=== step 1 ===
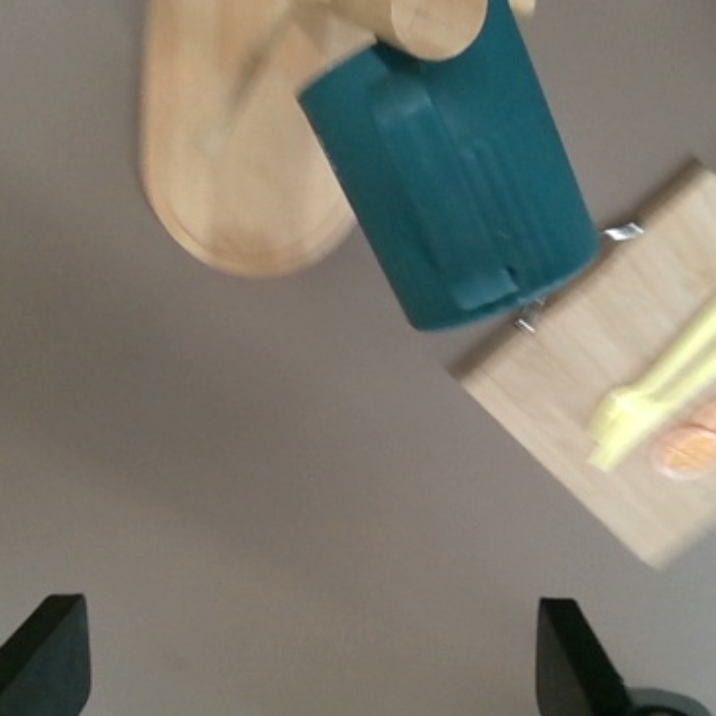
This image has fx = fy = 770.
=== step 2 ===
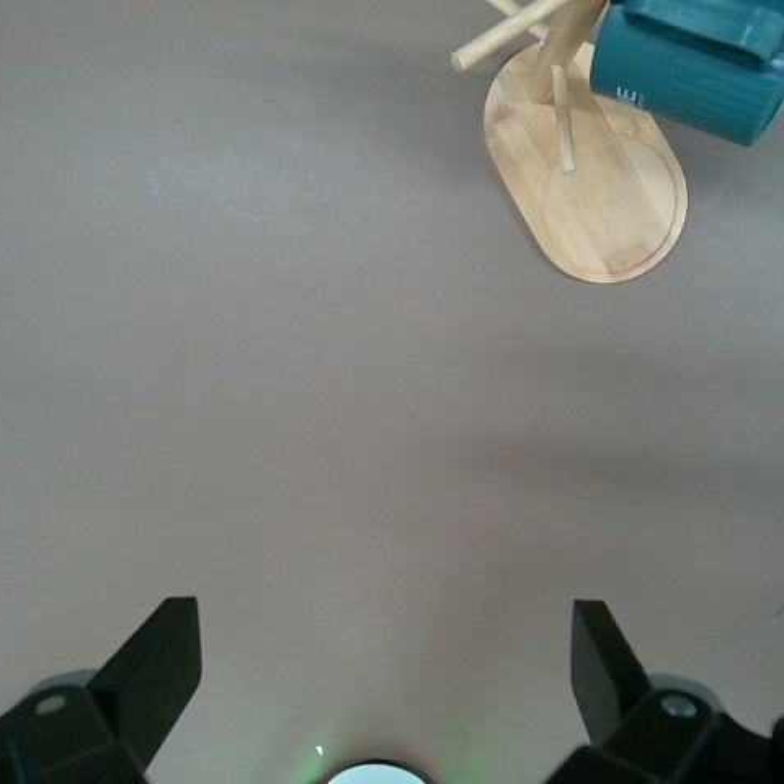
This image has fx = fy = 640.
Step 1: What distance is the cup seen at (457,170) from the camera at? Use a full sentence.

By my estimate, the cup seen at (457,170) is 228mm from the camera.

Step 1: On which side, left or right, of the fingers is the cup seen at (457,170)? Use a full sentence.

To line up with the cup seen at (457,170), the gripper must shift right.

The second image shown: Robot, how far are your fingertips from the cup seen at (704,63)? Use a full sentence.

The gap from the gripper tips to the cup seen at (704,63) is around 318mm.

